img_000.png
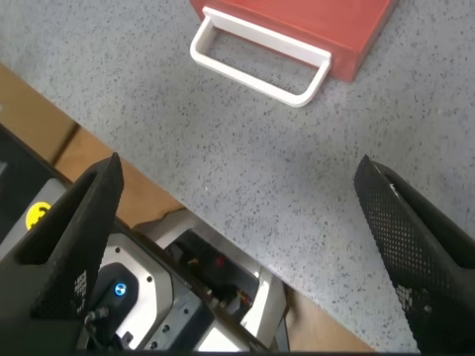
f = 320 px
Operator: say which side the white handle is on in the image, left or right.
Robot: Right
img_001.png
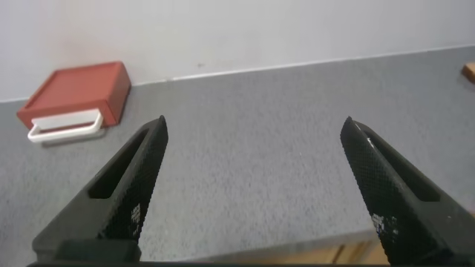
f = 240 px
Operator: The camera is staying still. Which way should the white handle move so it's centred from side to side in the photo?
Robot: Right
